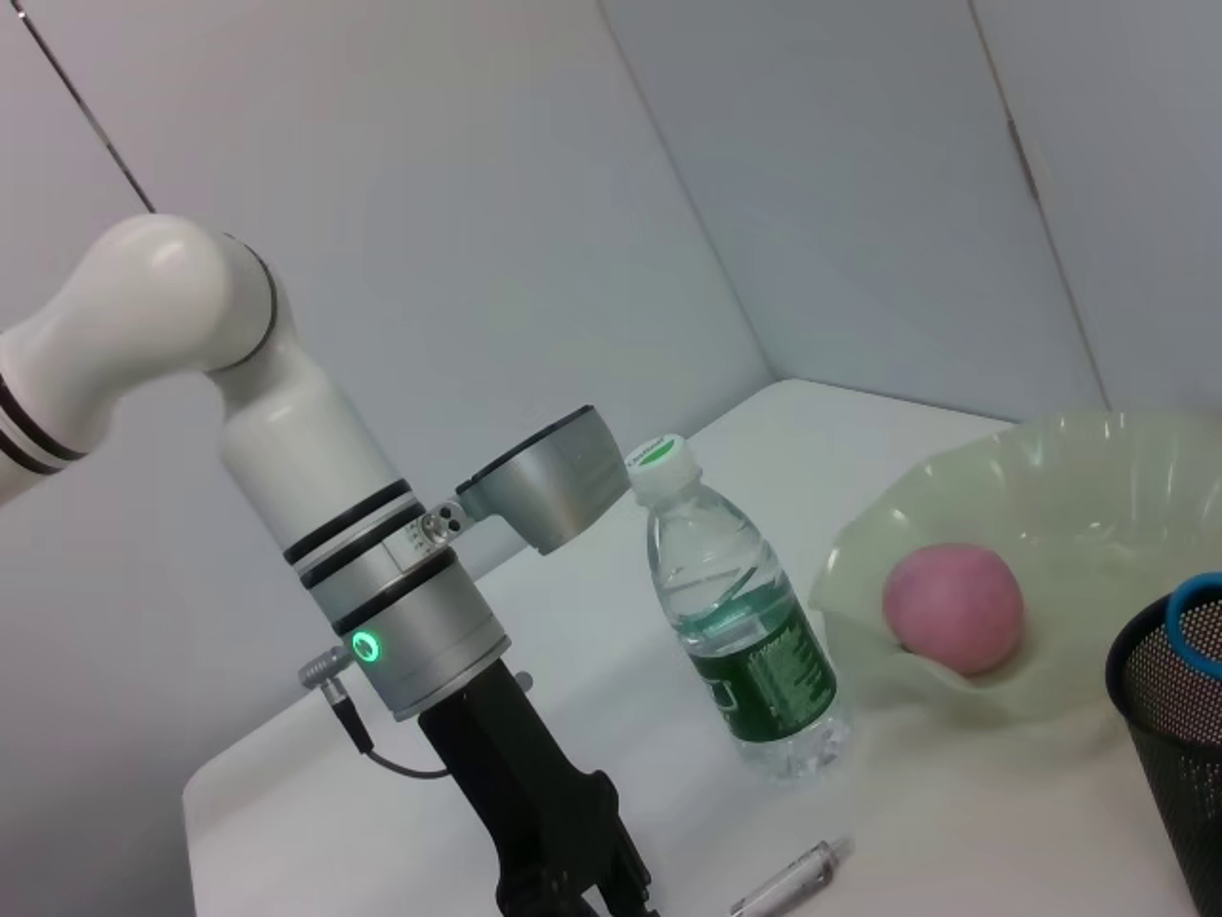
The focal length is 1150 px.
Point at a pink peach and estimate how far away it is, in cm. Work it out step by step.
Location: (951, 604)
Edge pixels: (884, 610), (1024, 610)
Span in pixels = 1024 − 884 = 140 px
Real span ≈ 6.4 cm
Depth = focal length × real span ÷ span in pixels = 1150 × 6.4 ÷ 140 = 52.6 cm
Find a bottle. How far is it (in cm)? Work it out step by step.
Location: (745, 640)
Edge pixels: (649, 441), (815, 773)
Span in pixels = √((815 − 649)² + (773 − 441)²) = 371 px
Real span ≈ 18.1 cm
Depth = focal length × real span ÷ span in pixels = 1150 × 18.1 ÷ 371 = 56.1 cm
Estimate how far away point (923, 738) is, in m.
0.549
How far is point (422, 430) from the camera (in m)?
0.924
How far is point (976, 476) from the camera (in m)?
0.641
